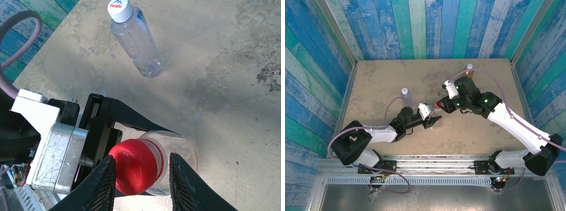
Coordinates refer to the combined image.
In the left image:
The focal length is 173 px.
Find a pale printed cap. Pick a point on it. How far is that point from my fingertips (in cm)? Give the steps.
Where the fingertips would meet: pixel (143, 163), depth ≈ 9.6 cm
Pale printed cap: pixel (119, 9), depth ≈ 23.1 cm
Forward = object depth − fingertip depth = 23.1 − 9.6 = 13.5 cm
Right of the fingertips ≈ -3.0 cm
Down from the fingertips ≈ -16.0 cm
Distance = √(forward² + right² + down²) = √(13.5² + (-3.0)² + (-16.0)²) = 21.1 cm
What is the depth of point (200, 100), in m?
0.339
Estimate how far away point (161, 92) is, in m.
0.372
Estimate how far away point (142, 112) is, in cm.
37.4
